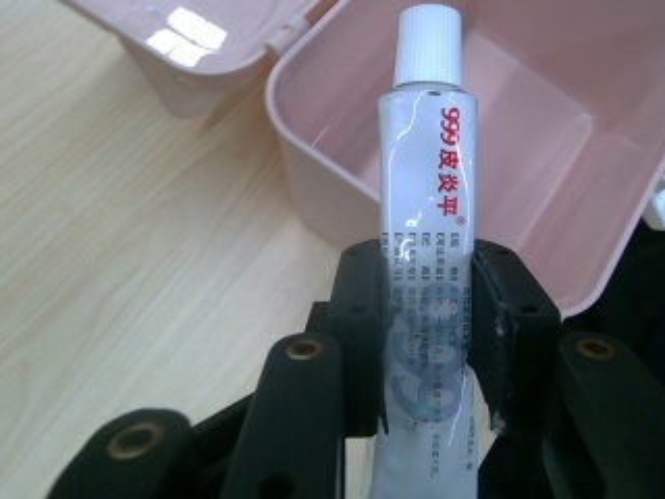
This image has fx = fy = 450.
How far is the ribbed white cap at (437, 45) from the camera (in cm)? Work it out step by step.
Real span: about 1.4 cm
Endpoints: (397, 45), (460, 45)
Span in the image = 460 - 397 = 63 px
Distance from the camera = focal length * real span / span in the image = 450 * 1.4 / 63 = 10.0 cm
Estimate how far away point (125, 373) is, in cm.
25.9
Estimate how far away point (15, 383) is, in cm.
24.9
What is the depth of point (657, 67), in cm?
28.0
